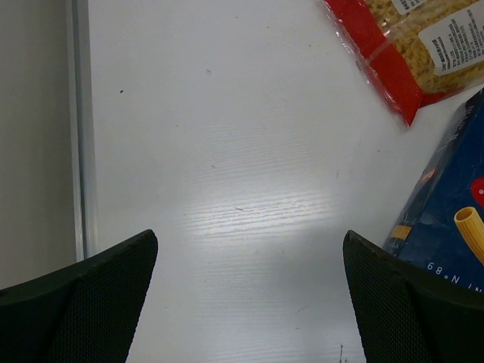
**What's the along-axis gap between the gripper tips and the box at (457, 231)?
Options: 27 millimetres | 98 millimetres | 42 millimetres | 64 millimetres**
64 millimetres

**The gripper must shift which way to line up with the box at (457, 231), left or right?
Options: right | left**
right

